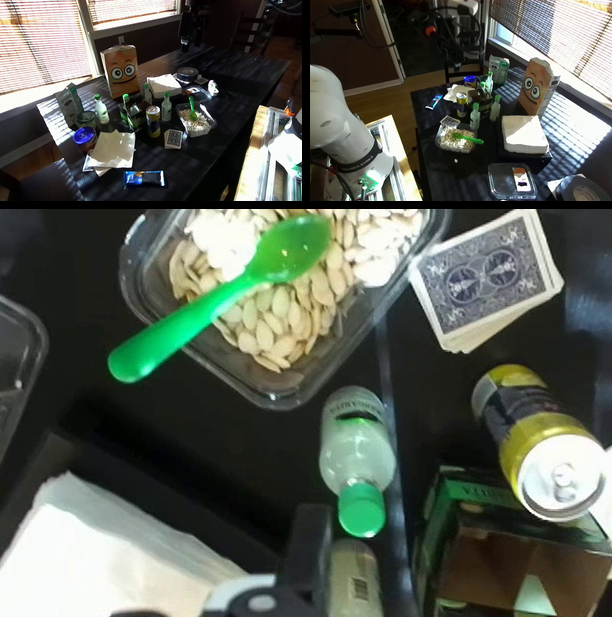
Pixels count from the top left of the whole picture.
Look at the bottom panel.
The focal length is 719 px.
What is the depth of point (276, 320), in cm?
47.4
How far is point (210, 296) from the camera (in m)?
0.431
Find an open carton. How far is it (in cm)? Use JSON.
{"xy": [515, 578], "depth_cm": 48.7}
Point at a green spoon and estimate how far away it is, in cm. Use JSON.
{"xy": [202, 320], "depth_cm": 42.9}
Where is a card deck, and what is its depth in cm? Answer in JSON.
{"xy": [489, 276], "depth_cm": 51.0}
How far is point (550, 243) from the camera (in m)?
0.514
